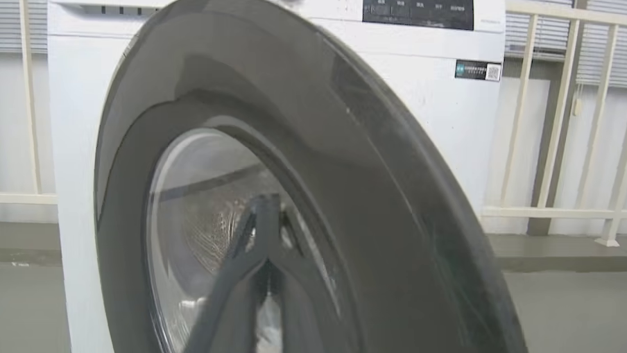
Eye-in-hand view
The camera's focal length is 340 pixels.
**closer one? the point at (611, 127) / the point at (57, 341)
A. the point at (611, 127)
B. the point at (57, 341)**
B. the point at (57, 341)

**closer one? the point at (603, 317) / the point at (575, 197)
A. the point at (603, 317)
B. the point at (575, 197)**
A. the point at (603, 317)

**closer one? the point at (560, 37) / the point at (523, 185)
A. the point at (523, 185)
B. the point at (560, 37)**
B. the point at (560, 37)

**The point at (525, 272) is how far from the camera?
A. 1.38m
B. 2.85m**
A. 1.38m

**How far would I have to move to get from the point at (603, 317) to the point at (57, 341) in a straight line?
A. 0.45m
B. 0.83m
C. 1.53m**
C. 1.53m

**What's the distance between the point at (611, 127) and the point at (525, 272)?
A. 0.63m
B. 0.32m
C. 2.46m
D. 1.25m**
A. 0.63m

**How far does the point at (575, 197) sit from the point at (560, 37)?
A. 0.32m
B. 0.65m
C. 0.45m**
B. 0.65m

